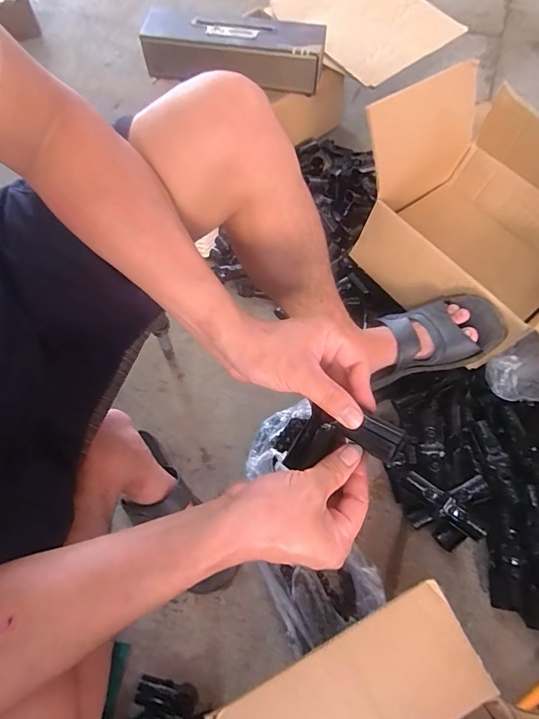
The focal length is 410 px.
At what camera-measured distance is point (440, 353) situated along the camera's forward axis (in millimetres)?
634

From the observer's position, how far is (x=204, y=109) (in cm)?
34.9

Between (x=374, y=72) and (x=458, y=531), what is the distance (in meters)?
0.924

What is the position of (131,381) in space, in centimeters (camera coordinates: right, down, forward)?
(-25.8, 4.1, 75.3)

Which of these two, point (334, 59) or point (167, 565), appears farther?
point (334, 59)

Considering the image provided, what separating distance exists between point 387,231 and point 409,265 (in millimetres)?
68

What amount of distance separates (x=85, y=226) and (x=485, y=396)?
66.7 cm

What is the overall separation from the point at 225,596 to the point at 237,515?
1.355ft

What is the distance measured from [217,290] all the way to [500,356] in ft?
1.738

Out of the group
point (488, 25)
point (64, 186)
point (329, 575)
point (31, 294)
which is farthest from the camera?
point (488, 25)

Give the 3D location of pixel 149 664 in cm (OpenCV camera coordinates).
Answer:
(-17.1, 43.3, 57.9)

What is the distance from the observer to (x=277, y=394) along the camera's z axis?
73.0cm

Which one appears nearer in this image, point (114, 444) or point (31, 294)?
point (31, 294)

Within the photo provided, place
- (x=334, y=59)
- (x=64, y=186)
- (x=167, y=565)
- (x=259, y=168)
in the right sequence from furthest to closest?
(x=334, y=59)
(x=259, y=168)
(x=64, y=186)
(x=167, y=565)

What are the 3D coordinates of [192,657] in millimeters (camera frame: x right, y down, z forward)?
(-112, 428, 587)

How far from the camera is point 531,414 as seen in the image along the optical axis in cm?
71.9

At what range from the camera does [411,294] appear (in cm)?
71.2

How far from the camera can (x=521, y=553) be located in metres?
0.612

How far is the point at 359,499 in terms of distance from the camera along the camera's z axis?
343 millimetres

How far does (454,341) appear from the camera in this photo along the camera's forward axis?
2.077ft

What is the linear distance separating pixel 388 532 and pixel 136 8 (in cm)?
174.8

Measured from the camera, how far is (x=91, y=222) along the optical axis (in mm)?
348
